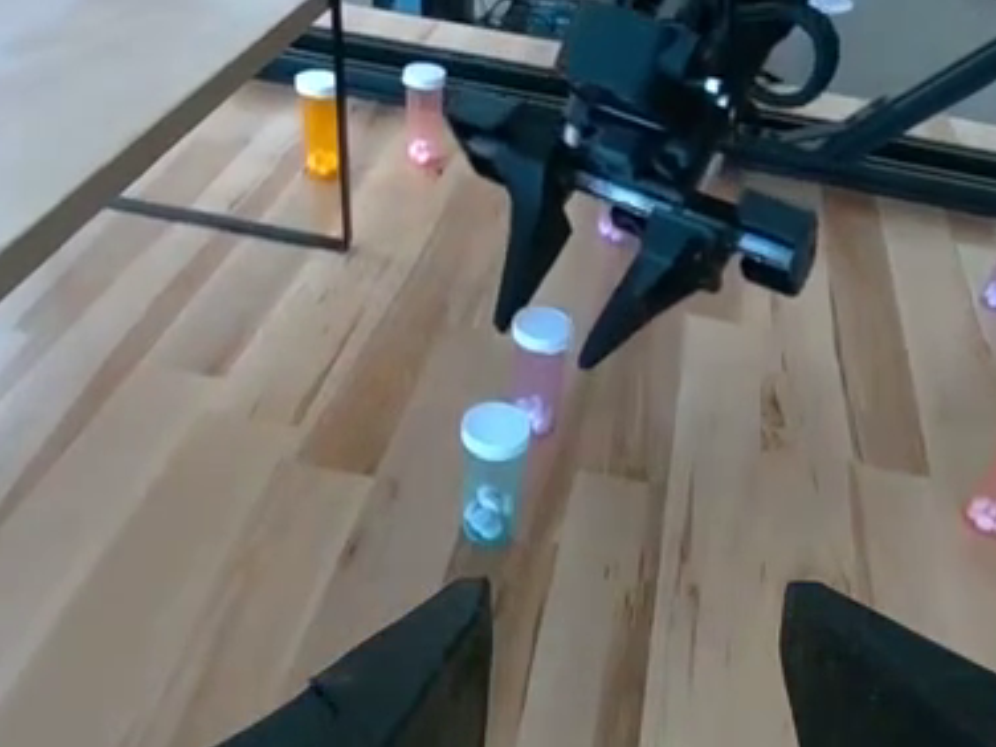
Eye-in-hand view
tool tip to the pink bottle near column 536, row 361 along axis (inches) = 11.0
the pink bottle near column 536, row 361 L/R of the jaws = left
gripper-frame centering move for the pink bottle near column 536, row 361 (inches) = left by 1.1 and down by 1.1
